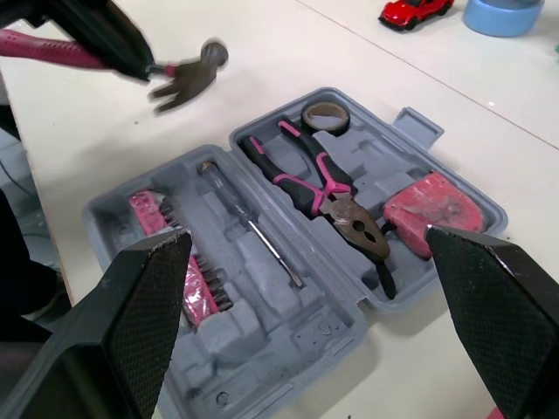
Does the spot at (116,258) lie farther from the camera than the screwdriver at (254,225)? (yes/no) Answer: No.
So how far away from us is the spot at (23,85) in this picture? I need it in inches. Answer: Approximately 16.5 in.
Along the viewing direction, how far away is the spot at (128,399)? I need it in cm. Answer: Approximately 6.2 cm.
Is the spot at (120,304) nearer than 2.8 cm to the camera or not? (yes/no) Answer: No.
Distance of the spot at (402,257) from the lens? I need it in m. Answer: Approximately 0.228 m.
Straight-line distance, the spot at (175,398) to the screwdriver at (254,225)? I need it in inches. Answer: Approximately 4.6 in.
